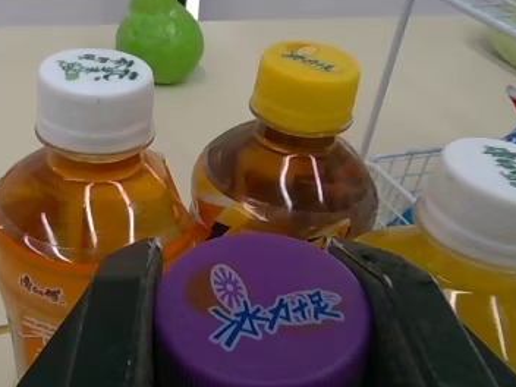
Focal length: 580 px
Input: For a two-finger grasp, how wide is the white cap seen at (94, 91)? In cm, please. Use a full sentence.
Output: To grasp the white cap seen at (94, 91), the gripper must open about 2.8 cm.
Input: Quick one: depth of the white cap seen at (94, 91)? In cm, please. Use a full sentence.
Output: Along the camera's viewing axis, the white cap seen at (94, 91) is 13.4 cm out.
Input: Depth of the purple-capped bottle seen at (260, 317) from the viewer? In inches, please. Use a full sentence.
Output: From the lens, the purple-capped bottle seen at (260, 317) is about 3.0 in away.
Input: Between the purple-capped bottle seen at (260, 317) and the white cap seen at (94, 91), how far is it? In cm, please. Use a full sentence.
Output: A string stretched from the white cap seen at (94, 91) to the purple-capped bottle seen at (260, 317) would measure 7.7 cm.
